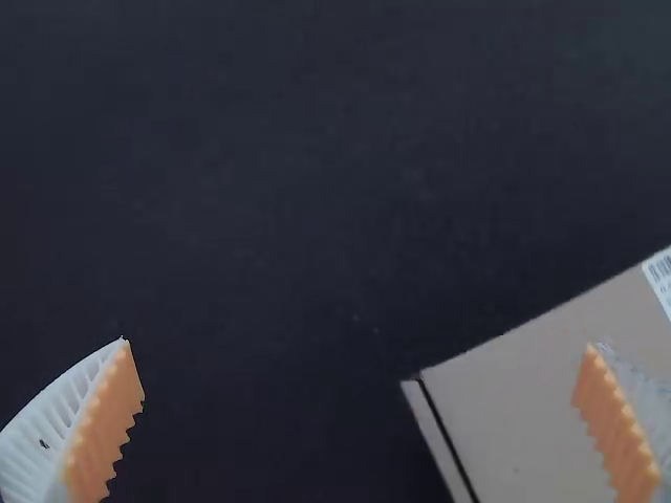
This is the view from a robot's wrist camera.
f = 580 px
Input: Distance from camera to the spot at [461, 27]: does it exceed 0.8 metres?
Output: No
Input: distance from camera to the spot at [110, 486]? Tell me briefly.
Output: From the lens, the spot at [110, 486] is about 0.279 metres away.
Input: Where along the depth axis is the spot at [631, 70], counting from the camera? Tell me briefly.
Output: Along the camera's viewing axis, the spot at [631, 70] is 0.335 metres out.
Input: How far is the spot at [161, 433] from me, looking through this camera? Tell me briefly.
Output: Relative to the camera, the spot at [161, 433] sits at a depth of 0.288 metres.
